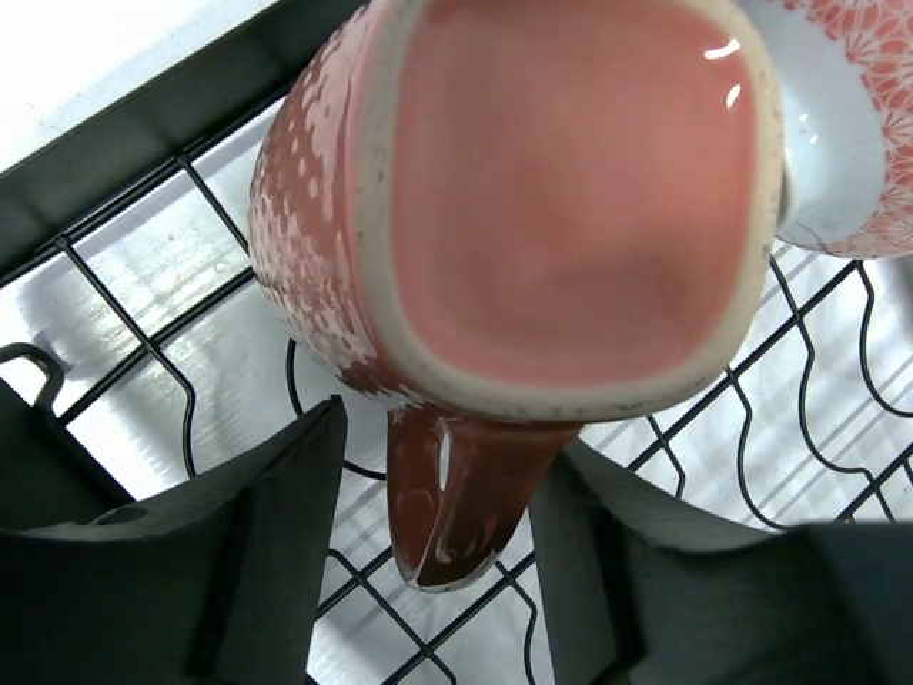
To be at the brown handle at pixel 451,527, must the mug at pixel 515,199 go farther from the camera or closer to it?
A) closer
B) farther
B
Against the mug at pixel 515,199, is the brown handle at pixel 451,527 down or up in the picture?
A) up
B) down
B
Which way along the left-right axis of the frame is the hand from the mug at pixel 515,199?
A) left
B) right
A
